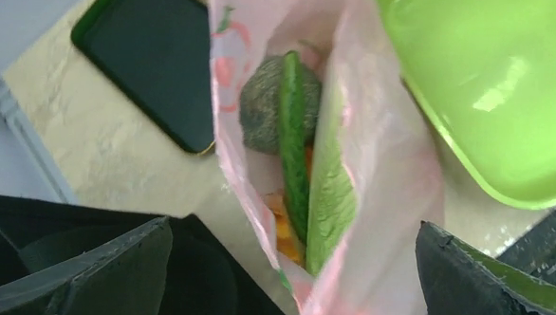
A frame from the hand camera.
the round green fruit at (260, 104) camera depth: 42.4 centimeters.
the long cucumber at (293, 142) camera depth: 43.4 centimeters.
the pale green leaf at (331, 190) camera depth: 41.9 centimeters.
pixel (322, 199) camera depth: 42.6 centimeters.
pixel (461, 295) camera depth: 9.7 centimeters.
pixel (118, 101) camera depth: 64.3 centimeters.
